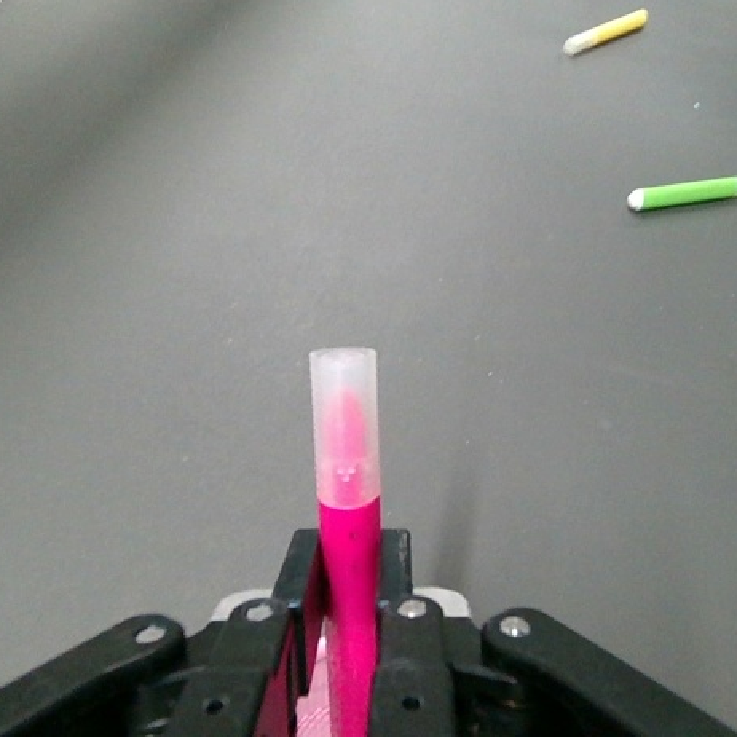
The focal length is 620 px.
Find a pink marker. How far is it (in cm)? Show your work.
Pixel: (343, 374)
Endpoints: (321, 543), (379, 541)
Span in the image = sqrt((379 - 321)**2 + (543 - 541)**2) = 58 px
Real span ~ 1.4 cm
Distance = focal length * real span / span in the image = 620 * 1.4 / 58 = 15.0 cm
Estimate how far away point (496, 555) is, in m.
0.303
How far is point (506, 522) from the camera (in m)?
0.314
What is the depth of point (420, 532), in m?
0.307
